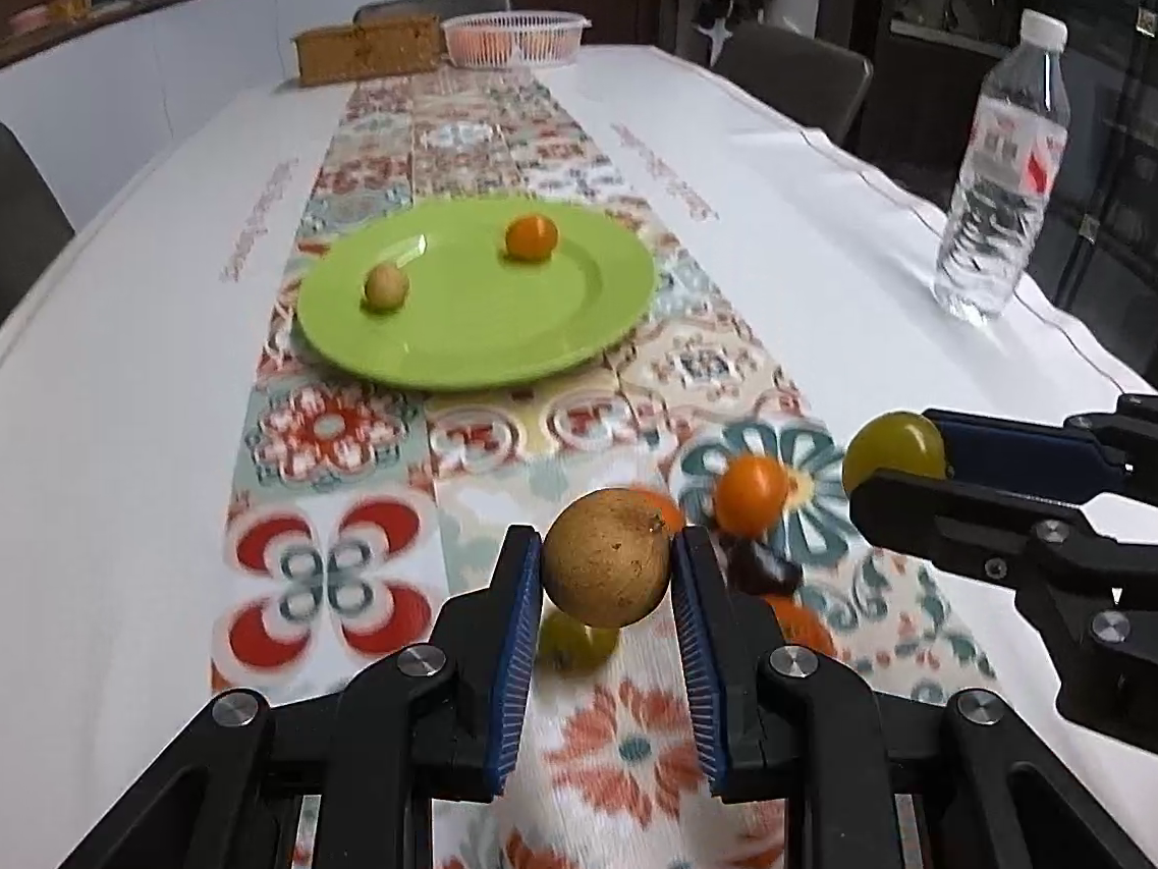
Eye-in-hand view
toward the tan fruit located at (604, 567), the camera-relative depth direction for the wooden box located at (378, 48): closer
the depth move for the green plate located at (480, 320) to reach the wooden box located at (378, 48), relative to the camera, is farther
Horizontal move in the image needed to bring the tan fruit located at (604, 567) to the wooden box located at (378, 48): left.
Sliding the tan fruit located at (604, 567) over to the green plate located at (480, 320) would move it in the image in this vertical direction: up.
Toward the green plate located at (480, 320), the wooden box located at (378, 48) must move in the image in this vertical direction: down.
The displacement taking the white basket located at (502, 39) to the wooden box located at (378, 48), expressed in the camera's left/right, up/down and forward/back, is 21 cm to the left, 1 cm down and 3 cm back.
